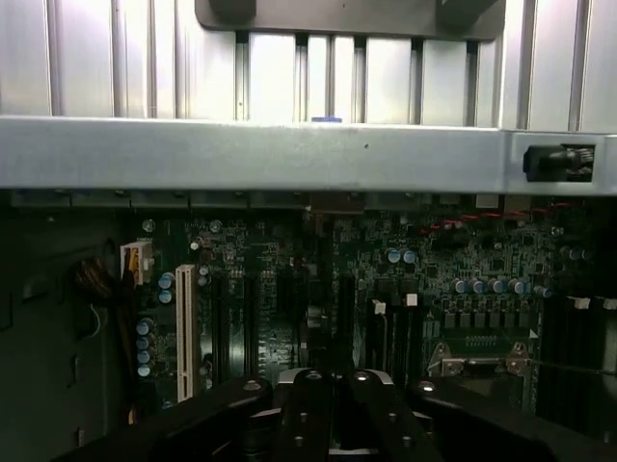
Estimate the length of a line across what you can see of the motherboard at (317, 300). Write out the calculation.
Real size: about 27.0 cm
Edge pixels: (140, 300), (542, 302)
Size in pixels = sqrt((542 - 140)^2 + (302 - 300)^2) = 402 px
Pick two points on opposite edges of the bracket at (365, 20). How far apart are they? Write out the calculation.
Real size: about 20.9 cm
Edge pixels: (198, 20), (504, 20)
Size in pixels = 504 - 198 = 306 px
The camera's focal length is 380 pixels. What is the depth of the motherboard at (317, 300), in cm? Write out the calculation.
Distance = focal length * real size / size in pixels = 380 * 27.0 / 402 = 25.5 cm
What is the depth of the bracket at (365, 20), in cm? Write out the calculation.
Distance = focal length * real size / size in pixels = 380 * 20.9 / 306 = 26.0 cm
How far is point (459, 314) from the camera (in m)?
0.252
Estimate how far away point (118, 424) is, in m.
0.234
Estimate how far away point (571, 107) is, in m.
0.271
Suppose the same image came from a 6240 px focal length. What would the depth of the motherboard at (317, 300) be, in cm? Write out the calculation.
Distance = focal length * real size / size in pixels = 6240 * 27.0 / 402 = 419.1 cm
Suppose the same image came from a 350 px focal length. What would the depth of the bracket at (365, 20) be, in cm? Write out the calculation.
Distance = focal length * real size / size in pixels = 350 * 20.9 / 306 = 23.9 cm
